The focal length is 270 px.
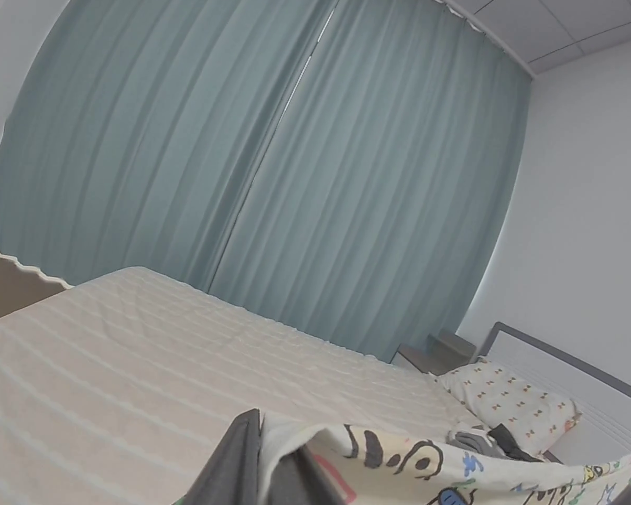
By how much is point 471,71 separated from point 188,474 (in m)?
2.516

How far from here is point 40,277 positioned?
110.7cm

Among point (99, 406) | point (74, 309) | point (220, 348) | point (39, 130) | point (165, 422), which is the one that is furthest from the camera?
point (39, 130)

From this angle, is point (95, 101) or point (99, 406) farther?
point (95, 101)

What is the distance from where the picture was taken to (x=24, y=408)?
0.202 meters

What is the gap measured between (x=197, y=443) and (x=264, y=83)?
158.2cm

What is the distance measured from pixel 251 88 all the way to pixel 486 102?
163.2 centimetres

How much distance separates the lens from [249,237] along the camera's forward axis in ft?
4.572

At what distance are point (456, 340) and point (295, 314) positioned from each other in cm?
111.9

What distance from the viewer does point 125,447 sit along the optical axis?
0.263m

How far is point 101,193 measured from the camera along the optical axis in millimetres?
1176

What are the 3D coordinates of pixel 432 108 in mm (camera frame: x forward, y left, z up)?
(1603, -767, 910)

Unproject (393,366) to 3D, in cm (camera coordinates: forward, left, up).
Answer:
(132.3, -41.7, -57.3)

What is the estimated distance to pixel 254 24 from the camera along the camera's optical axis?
1.284m

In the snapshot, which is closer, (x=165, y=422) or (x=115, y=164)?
(x=165, y=422)

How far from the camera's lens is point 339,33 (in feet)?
4.638

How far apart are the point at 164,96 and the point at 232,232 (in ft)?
2.781

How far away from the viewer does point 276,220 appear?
142.4 cm

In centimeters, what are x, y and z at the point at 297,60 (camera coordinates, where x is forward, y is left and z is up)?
(136.6, 6.0, 108.2)

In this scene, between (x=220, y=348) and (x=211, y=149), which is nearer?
(x=220, y=348)

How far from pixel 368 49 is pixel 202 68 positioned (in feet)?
3.220

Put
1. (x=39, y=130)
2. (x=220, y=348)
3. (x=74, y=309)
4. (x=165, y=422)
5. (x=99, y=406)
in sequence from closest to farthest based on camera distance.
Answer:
(x=99, y=406)
(x=165, y=422)
(x=74, y=309)
(x=220, y=348)
(x=39, y=130)

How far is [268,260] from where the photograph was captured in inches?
56.33
